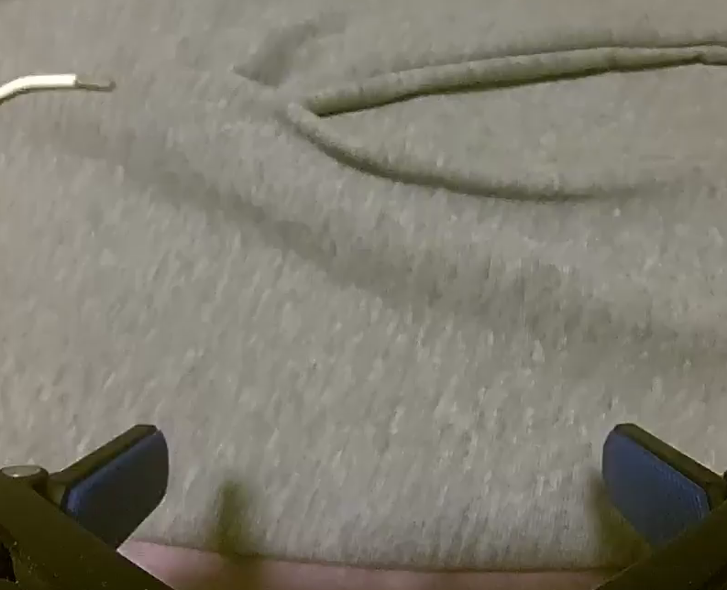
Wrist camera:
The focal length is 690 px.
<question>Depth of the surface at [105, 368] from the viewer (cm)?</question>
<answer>It's about 20.4cm away.</answer>
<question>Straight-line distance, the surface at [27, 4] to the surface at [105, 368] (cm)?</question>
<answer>~29.4cm</answer>
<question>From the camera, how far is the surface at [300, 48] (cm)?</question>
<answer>Its depth is about 33.7cm.</answer>
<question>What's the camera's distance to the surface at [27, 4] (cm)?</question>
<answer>It's 36.9cm away.</answer>
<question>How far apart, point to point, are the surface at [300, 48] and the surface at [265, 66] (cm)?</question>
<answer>It comes to 2.7cm.</answer>
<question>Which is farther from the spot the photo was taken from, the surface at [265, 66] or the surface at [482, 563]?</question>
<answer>the surface at [265, 66]</answer>
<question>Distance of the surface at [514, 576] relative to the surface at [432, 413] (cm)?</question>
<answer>Just about 4.9cm.</answer>
